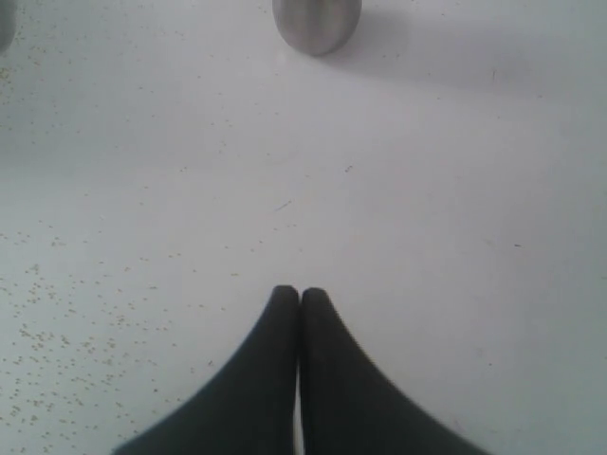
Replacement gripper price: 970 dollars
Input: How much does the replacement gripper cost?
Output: 970 dollars
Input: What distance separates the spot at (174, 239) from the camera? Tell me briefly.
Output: 35.7 centimetres.
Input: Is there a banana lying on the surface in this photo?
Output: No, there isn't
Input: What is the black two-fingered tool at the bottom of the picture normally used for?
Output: Gripping and picking things up
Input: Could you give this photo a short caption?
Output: A dark gripper points across a pale, speckled surface toward a shiny metal object at the top edge.
